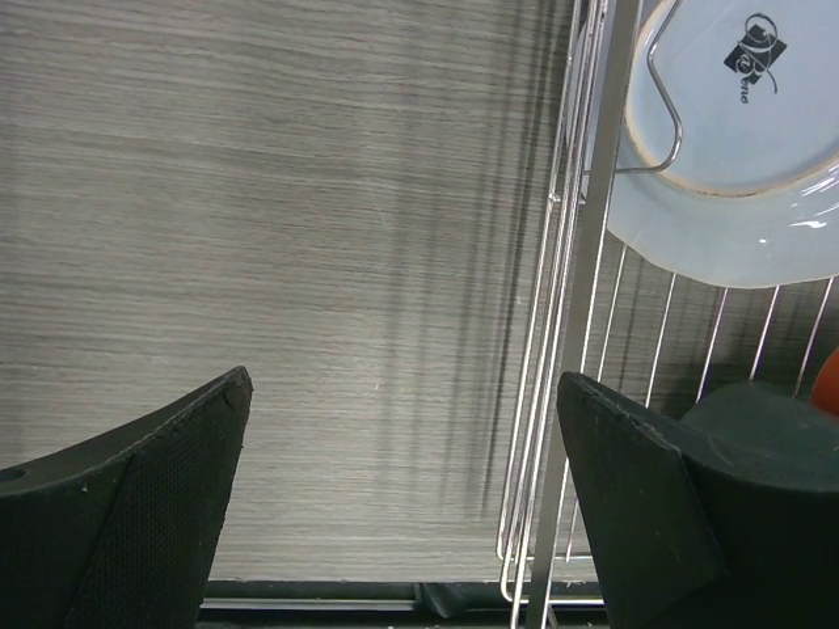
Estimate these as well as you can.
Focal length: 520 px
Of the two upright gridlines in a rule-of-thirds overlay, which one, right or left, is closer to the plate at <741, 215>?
right
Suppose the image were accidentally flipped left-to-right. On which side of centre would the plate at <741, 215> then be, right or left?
left
